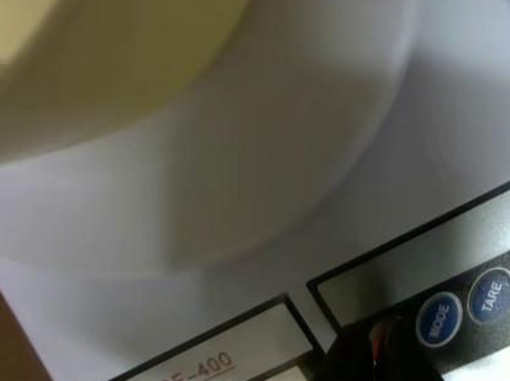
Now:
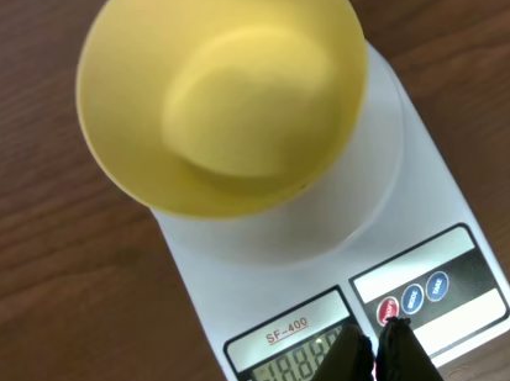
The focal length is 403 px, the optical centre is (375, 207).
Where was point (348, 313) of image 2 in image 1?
[311, 345]
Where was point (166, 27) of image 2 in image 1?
out of view
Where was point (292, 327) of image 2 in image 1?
[204, 369]
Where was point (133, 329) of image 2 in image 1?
out of view
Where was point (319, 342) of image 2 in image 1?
out of view
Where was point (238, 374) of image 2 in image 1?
out of view
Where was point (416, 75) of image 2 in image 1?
out of view
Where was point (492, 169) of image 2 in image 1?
out of view
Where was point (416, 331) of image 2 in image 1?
[448, 376]
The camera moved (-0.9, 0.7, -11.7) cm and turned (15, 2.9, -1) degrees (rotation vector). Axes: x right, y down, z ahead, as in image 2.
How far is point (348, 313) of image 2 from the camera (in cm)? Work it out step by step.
Same point in image 1: (311, 345)
Lens distortion: small
Without the rotation = (311, 345) rotated by (-15, -2.9, 1) degrees = (275, 479)
Parallax in y = 479 − 313 = 166 px
Pixels from centre = 479 − 207 = 272 px
Depth = (focal length × move down − pixels from centre × move ahead) ÷ parallax = (403 × 0.7 − 272 × (-11.7)) ÷ 166 = (282.1 − (-3182.4)) ÷ 166 = 3464.5 ÷ 166 = 20.9 cm
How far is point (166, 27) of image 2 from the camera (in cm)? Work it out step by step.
Same point in image 1: out of view, so can't triangulate
Depth by eye ≈ 18.4 cm
